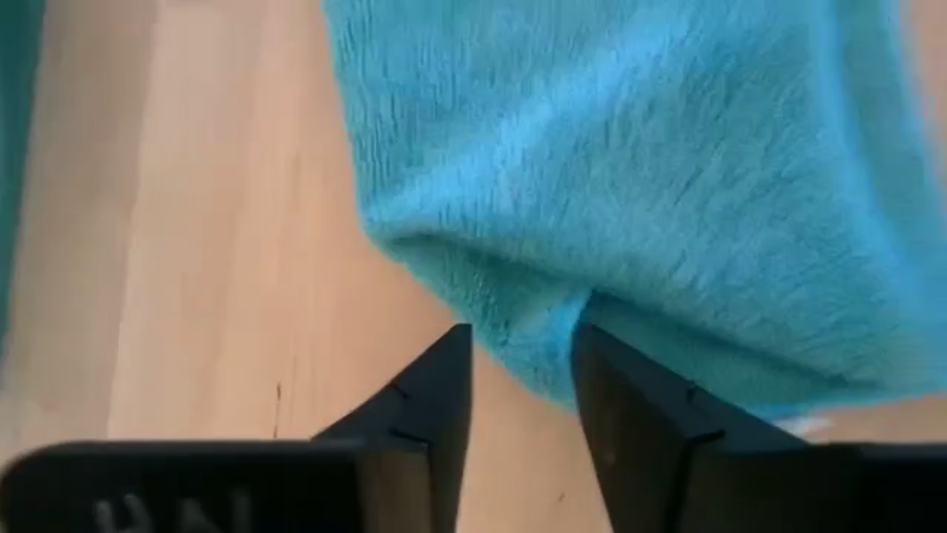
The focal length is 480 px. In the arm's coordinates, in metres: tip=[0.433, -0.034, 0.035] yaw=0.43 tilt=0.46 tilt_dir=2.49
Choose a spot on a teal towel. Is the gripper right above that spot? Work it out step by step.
Teal towel: pixel (645, 169)
Going straight down, the gripper lands at: (536, 342)
Offset right in the picture ≈ 0.030 m
Offset up in the picture ≈ 0.047 m
Picture right, in the arm's axes = (cos(yaw), sin(yaw)) = (cos(0.43), sin(0.43)) = (0.909, 0.417)
Picture up, in the arm's axes = (-sin(yaw), cos(yaw)) = (-0.417, 0.909)
Move = offset right * picture right + offset up * picture up = 0.030 * (0.909, 0.417) + 0.047 * (-0.417, 0.909) = (0.008, 0.055) m
Goal = tip + move = (0.433, -0.034) + (0.008, 0.055) = (0.441, 0.021) m
Distance to move = sqrt(0.008^2 + 0.055^2) = 0.056 m
Lined up (within 0.02 m)? 0.056 >= 0.02, so no
